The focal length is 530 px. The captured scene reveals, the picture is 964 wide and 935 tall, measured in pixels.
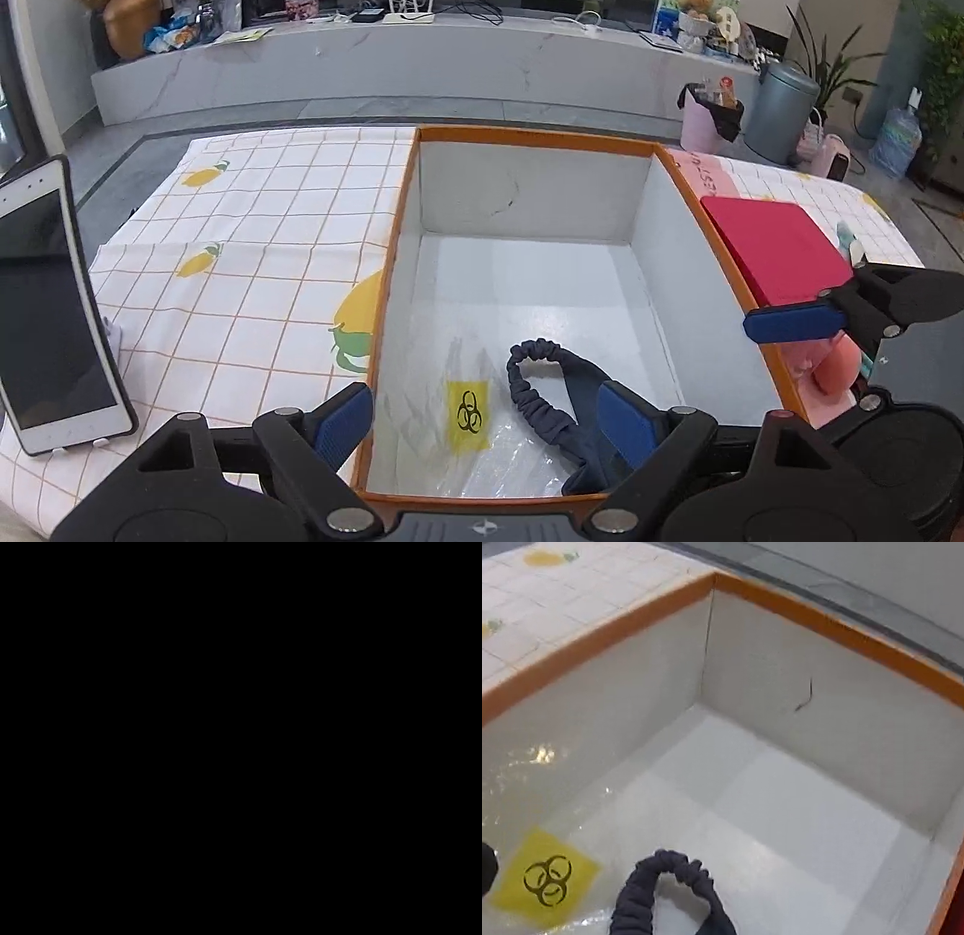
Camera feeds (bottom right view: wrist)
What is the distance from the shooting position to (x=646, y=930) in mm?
251

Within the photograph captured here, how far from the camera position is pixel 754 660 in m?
0.359

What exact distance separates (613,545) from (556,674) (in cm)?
43.0

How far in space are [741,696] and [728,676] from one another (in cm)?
1.7

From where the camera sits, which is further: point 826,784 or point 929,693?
point 826,784

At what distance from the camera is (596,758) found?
1.052 feet

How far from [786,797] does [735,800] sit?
0.115 ft

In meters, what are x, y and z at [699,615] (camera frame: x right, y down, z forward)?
(-0.014, -0.080, 0.345)

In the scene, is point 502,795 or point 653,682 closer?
point 502,795

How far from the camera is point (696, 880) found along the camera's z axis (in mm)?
270

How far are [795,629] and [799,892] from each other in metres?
0.159

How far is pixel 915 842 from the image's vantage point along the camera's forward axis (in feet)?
1.108

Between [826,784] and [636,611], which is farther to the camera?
[826,784]

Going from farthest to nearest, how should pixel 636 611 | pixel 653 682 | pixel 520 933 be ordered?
pixel 653 682 > pixel 636 611 > pixel 520 933

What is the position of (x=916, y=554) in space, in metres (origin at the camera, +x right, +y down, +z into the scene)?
(0.572, -0.551, 1.460)

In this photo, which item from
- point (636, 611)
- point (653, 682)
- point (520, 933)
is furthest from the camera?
point (653, 682)

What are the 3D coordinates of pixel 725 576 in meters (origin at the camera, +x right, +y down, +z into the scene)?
(0.003, -0.104, 0.338)

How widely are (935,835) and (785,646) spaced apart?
15.8 centimetres

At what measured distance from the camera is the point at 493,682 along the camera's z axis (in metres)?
0.398

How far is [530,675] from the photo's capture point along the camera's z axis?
239 millimetres

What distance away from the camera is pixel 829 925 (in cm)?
28.3

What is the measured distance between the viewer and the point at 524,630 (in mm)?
461

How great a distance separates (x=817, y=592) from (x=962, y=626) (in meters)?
0.447
